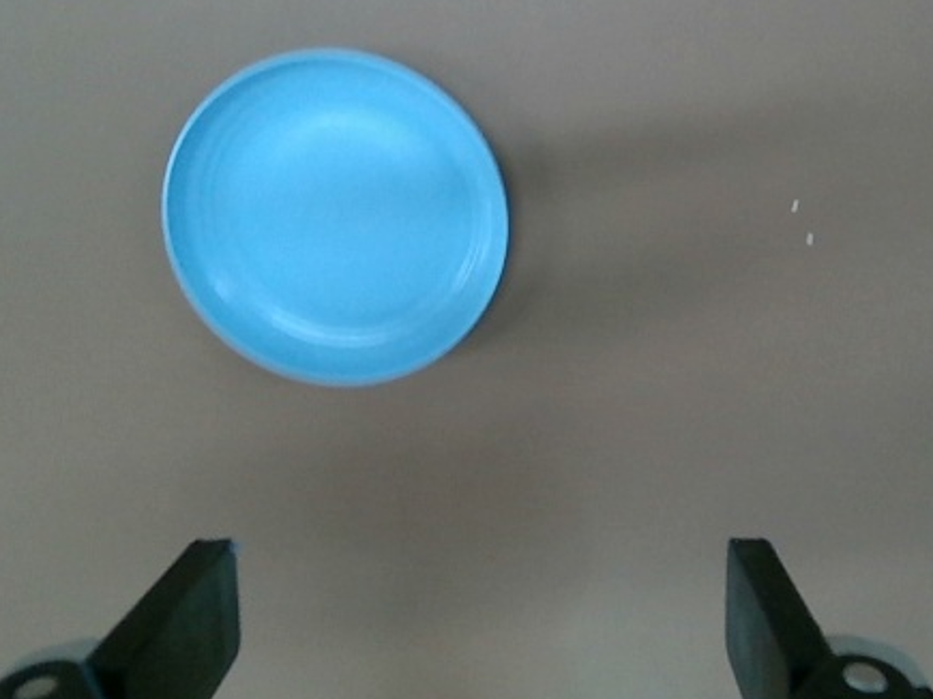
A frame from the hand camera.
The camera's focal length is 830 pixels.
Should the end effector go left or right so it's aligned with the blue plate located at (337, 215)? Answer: left
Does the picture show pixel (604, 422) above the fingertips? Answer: yes
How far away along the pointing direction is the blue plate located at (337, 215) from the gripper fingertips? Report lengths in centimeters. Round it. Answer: 34 cm
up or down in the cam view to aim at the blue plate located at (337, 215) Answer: up
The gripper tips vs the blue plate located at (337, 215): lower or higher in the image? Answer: lower
